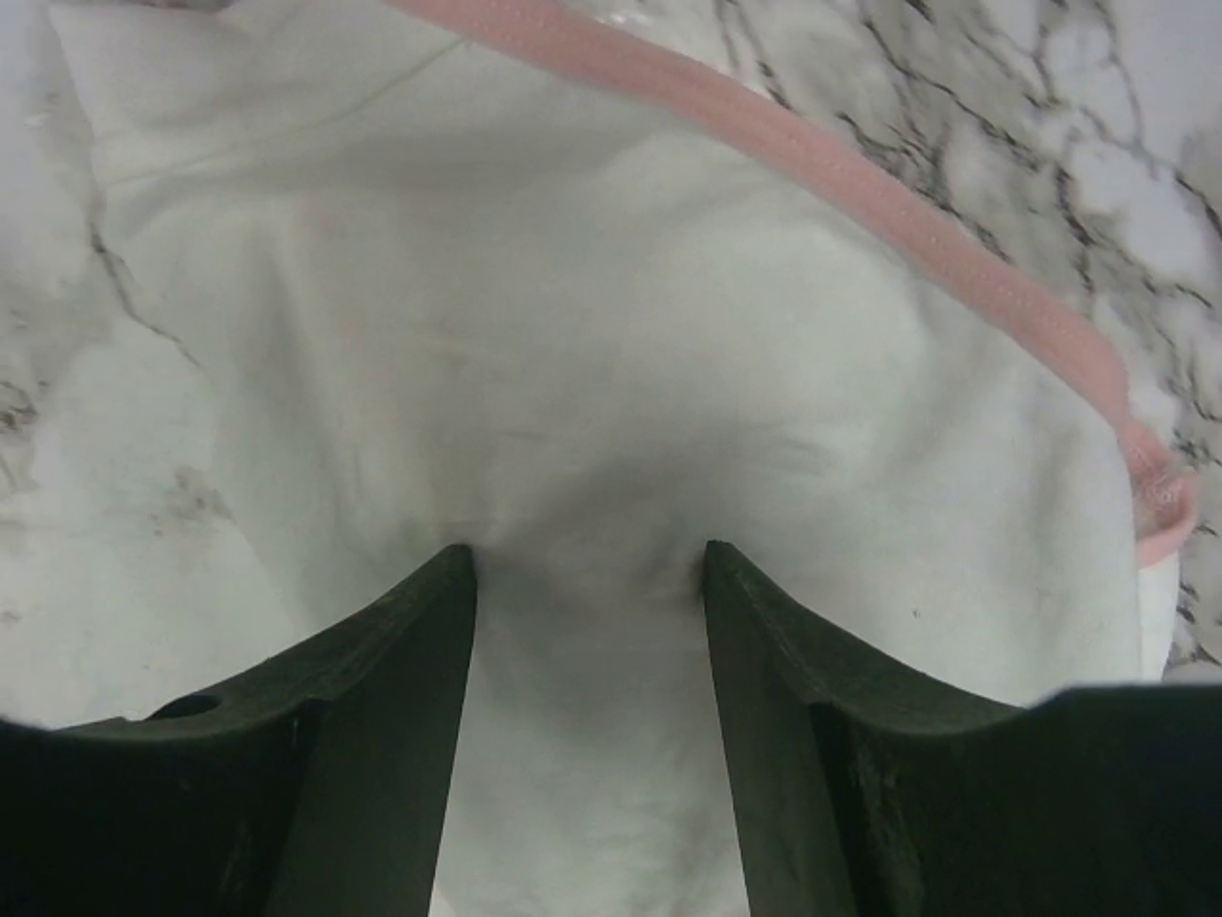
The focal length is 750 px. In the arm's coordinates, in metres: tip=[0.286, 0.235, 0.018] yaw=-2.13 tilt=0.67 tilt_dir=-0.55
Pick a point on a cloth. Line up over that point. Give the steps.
Cloth: at (493, 304)
Where the gripper would land: (586, 556)
Offset right in the image ≈ -0.017 m
Offset up in the image ≈ 0.051 m
Image right, in the arm's axes = (cos(yaw), sin(yaw)) = (cos(-2.13), sin(-2.13)) = (-0.531, -0.848)
Image up, in the arm's axes = (-sin(yaw), cos(yaw)) = (0.848, -0.531)
Move = offset right · image right + offset up · image up = -0.017 · (-0.531, -0.848) + 0.051 · (0.848, -0.531) = (0.052, -0.013) m
New position = tip + move = (0.286, 0.235) + (0.052, -0.013) = (0.338, 0.222) m
Distance to move = √(0.052² + (-0.013)²) = 0.054 m
Lined up before the move (within 0.02 m)? 0.054 ≥ 0.02, so no
